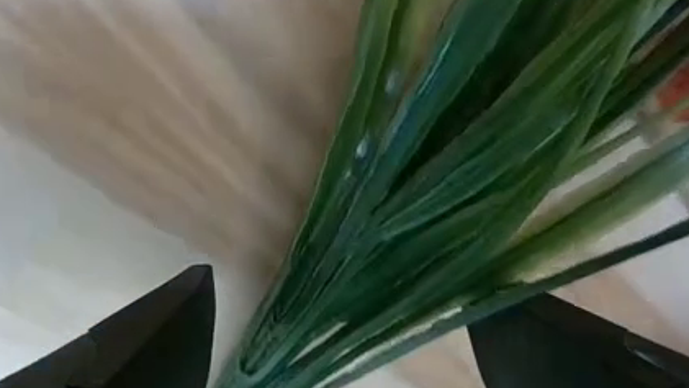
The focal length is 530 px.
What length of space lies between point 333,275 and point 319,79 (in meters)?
0.037

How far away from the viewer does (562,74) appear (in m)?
0.084

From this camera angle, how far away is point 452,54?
0.287 feet

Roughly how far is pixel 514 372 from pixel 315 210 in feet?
0.144

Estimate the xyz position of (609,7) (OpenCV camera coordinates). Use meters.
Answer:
(0.039, -0.028, 0.083)

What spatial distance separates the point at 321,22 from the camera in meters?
0.094

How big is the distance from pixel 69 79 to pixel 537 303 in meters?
0.090

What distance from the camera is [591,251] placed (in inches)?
4.32

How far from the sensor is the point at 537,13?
85 millimetres

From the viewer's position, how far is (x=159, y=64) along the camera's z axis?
9.3 cm

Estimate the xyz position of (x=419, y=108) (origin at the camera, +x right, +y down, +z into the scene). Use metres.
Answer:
(0.012, -0.014, 0.090)

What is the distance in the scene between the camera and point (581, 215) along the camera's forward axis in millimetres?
102

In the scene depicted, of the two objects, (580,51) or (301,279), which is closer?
(580,51)

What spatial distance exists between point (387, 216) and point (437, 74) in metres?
0.026

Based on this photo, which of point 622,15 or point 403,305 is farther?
point 403,305

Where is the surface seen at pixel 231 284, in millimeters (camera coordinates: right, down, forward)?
(-26, 21, 120)

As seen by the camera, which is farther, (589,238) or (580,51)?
(589,238)

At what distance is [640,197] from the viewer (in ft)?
0.343

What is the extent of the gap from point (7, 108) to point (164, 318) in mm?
52

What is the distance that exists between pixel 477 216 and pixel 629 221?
0.036m

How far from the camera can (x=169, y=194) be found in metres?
0.106
